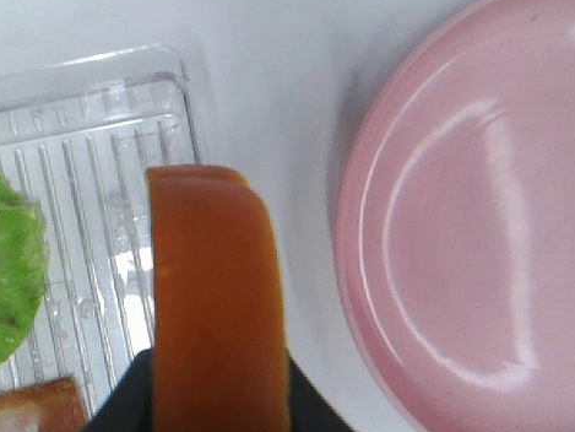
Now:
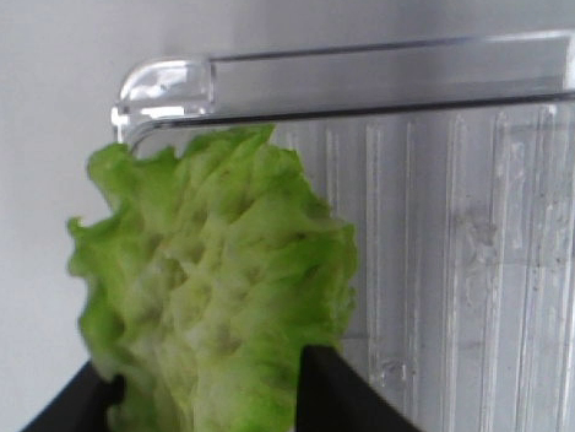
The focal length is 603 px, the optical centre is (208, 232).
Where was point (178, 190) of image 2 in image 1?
out of view
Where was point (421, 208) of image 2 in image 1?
[81, 194]
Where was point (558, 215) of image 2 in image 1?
hidden
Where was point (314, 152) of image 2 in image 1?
[11, 167]
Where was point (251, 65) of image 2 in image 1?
out of view
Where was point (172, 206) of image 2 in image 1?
out of view
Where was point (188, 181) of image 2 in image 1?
out of view
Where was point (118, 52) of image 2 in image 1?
out of view
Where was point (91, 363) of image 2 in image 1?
on the gripper
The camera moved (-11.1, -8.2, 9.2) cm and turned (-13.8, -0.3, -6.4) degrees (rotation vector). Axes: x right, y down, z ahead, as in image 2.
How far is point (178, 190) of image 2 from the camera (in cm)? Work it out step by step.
In image 1: out of view, so can't triangulate
Depth ≈ 12.5 cm
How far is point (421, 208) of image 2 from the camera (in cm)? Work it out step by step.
In image 1: (81, 194)
Lens distortion: small
With the camera's turn undone = (81, 194) rotated by (13.8, 0.3, 6.4) degrees = (92, 29)
Parallax in x = 92 − 421 = -329 px
Pixels from centre = 92 − 208 = -116 px
Depth = (focal length × move right − pixels from centre × move ahead) / parallax = (603 × (-11.1) − (-116) × 9.2) / (-329) = (-6693.3 − (-1067.2)) / (-329) = -5626.1 / (-329) = 17.1 cm
